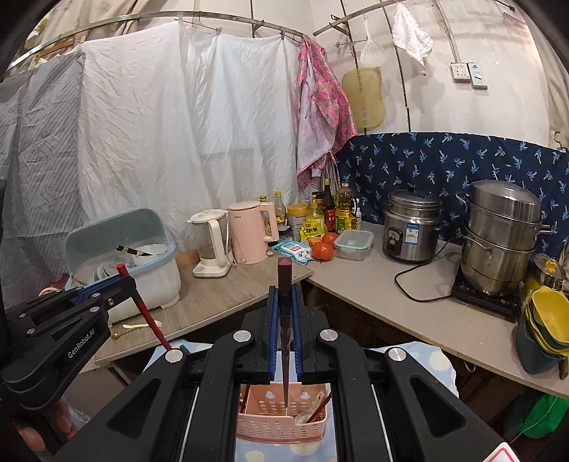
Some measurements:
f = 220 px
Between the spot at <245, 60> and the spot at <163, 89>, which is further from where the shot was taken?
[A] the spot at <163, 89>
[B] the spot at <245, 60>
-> B
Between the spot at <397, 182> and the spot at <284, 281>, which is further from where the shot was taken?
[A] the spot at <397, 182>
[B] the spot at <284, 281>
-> A
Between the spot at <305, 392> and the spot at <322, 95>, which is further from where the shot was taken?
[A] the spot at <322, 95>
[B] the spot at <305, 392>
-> A
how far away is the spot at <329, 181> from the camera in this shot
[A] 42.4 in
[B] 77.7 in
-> A
